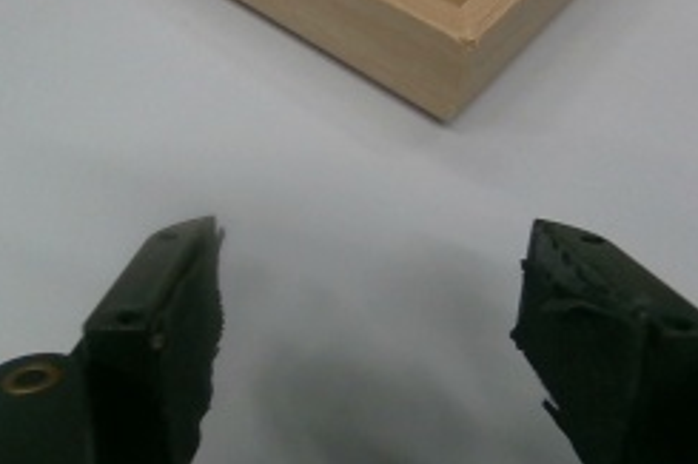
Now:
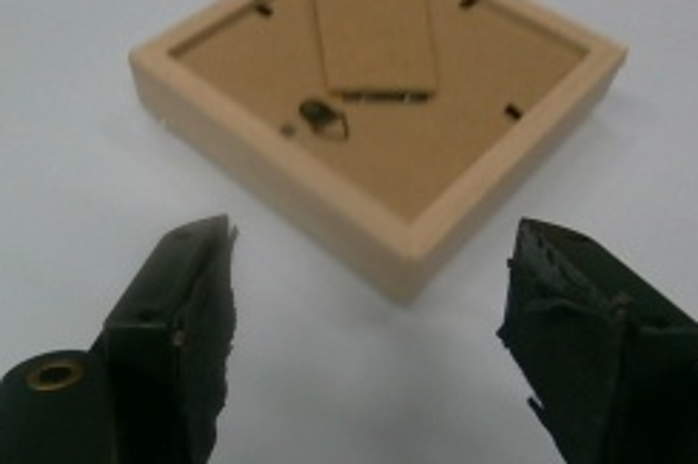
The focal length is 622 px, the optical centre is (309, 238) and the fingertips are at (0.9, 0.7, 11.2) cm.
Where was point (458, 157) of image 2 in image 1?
out of view
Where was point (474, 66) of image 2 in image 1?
out of view
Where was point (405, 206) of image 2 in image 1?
out of view
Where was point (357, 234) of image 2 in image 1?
[394, 27]
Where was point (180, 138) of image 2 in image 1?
out of view
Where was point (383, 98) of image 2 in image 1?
out of view
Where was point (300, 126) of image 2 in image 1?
out of view
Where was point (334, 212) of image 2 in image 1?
[365, 2]
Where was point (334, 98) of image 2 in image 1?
out of view
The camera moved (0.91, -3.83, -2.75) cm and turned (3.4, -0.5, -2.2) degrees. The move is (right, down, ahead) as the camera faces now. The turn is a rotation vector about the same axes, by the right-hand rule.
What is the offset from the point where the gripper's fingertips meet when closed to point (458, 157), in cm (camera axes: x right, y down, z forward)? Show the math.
In image 1: out of view, so can't triangulate
Estimated depth ≈ 18.5 cm
Right of the camera = (x − centre x) × depth ÷ focal length = (458 − 309) × 18.5 ÷ 622 = 4.4 cm
Down from the camera = (y − centre y) × depth ÷ focal length = (157 − 238) × 18.5 ÷ 622 = -2.4 cm
From the fingertips = (right, down, depth) − fingertips = (4.4, -2.4, 18.5) − (0.9, 0.7, 11.2) = (3.5, -3.1, 7.3) cm
Would the fingertips close on that exact spot? no
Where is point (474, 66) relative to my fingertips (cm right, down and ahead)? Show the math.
In image 1: out of view, so can't triangulate
Estimated depth ≈ 20.9 cm
Right of the camera = (x − centre x) × depth ÷ focal length = (474 − 309) × 20.9 ÷ 622 = 5.5 cm
Down from the camera = (y − centre y) × depth ÷ focal length = (66 − 238) × 20.9 ÷ 622 = -5.8 cm
From the fingertips = (right, down, depth) − fingertips = (5.5, -5.8, 20.9) − (0.9, 0.7, 11.2) = (4.6, -6.5, 9.7) cm
Would the fingertips close on that exact spot? no
